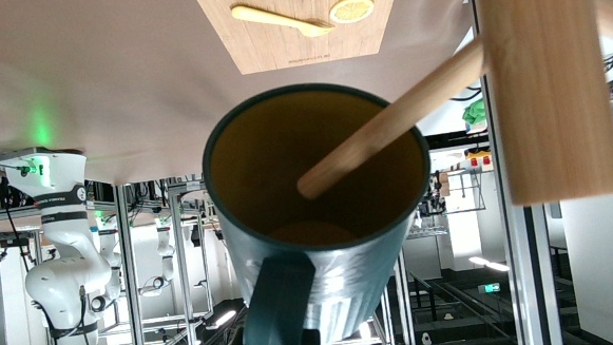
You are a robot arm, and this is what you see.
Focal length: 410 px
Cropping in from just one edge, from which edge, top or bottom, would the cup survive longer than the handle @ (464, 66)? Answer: Top
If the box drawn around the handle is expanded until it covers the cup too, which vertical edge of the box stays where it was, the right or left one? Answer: Right
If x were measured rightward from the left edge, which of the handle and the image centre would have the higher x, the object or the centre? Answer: The object
